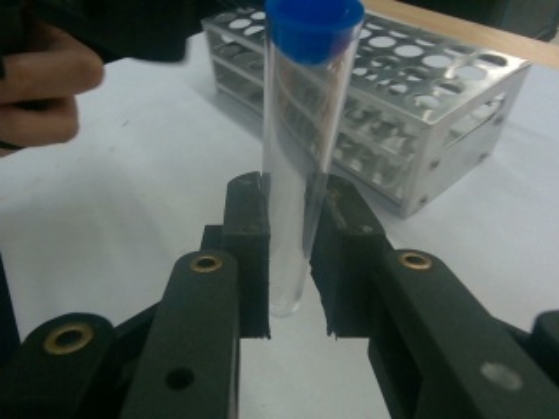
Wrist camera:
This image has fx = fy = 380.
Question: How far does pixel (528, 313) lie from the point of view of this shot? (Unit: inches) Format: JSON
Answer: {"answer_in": 8.1}

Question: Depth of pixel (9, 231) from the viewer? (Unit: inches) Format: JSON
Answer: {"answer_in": 10.7}

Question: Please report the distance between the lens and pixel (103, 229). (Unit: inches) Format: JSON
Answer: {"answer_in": 10.5}

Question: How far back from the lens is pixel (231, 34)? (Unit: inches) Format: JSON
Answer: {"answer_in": 12.5}

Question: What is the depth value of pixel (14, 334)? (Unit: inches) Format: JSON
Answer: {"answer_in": 9.1}

